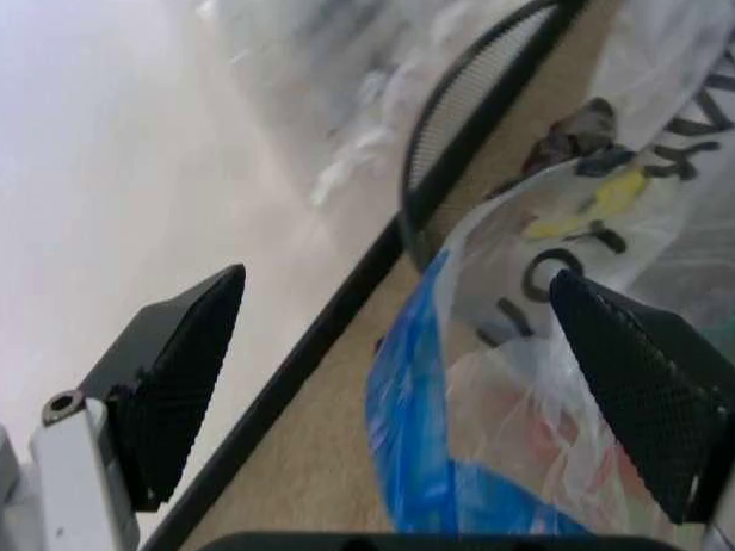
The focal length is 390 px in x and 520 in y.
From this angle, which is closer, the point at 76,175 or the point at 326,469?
the point at 76,175

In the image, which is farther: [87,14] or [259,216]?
[259,216]

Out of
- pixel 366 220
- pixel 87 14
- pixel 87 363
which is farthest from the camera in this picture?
pixel 366 220

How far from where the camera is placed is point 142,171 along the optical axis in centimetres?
37.8

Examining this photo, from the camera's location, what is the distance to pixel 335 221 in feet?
1.68

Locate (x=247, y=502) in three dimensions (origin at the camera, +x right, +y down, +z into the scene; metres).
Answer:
(-0.169, 0.240, 0.544)

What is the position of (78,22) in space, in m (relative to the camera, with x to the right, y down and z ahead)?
(-0.237, -0.156, 0.316)

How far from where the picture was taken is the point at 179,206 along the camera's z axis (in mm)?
407

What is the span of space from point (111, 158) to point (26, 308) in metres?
0.14

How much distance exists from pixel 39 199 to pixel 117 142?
0.07 meters

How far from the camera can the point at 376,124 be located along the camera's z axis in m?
0.40

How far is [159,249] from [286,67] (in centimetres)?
20.1

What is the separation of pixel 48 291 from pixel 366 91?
344mm

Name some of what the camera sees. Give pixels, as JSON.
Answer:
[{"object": "garbage bag", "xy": [559, 384]}]

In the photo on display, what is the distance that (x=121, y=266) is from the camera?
399 millimetres

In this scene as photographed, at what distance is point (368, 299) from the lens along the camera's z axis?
1.945 feet

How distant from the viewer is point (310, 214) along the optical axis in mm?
491

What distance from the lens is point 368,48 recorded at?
378 millimetres
